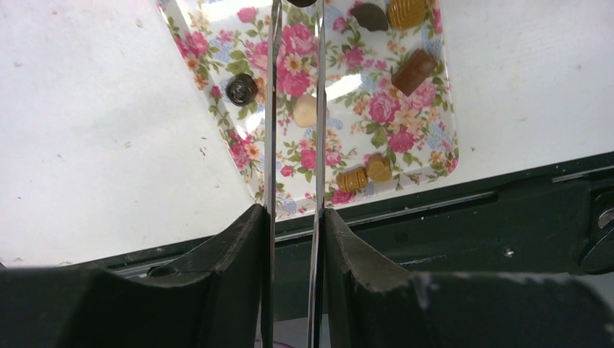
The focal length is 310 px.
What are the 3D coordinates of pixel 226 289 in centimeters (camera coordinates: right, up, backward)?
(-1.8, -2.5, -7.1)

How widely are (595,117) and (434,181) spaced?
0.15 meters

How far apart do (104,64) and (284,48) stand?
0.18m

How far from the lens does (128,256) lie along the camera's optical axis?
0.43 meters

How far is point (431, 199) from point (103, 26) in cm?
37.2

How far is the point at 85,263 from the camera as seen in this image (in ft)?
1.43

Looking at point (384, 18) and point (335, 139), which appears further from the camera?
point (335, 139)

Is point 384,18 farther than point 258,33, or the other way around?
point 258,33

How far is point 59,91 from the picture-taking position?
0.31m

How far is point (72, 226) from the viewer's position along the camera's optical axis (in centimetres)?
40.4

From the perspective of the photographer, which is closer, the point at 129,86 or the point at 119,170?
the point at 129,86

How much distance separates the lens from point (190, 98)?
12.18 inches

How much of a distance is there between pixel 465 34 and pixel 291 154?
0.624 ft

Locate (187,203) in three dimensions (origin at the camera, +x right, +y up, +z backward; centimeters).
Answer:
(-14.1, -3.0, -37.2)

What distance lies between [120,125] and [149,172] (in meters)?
0.06

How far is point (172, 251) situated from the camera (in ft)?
1.39

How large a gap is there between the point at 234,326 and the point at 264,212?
5.8 cm

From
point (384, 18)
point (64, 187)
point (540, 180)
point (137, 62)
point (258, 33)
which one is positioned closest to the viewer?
point (384, 18)

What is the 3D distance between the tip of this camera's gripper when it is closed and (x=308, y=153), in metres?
0.18

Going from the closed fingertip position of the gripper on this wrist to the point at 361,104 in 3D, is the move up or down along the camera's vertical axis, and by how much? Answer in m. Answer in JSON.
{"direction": "up", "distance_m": 0.086}

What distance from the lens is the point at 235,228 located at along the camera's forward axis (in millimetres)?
112

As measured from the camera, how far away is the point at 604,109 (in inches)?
11.28

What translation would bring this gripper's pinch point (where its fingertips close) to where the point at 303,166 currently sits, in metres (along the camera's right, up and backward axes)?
(0.003, 0.029, -0.184)

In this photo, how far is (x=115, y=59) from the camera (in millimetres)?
295

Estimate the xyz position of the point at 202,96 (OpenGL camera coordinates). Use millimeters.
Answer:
(-95, 76, -290)

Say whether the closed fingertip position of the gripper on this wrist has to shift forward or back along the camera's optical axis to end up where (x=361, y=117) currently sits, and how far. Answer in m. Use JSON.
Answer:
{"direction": "forward", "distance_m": 0.154}

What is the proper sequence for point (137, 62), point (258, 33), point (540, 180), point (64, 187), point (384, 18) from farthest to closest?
point (64, 187) → point (540, 180) → point (137, 62) → point (258, 33) → point (384, 18)
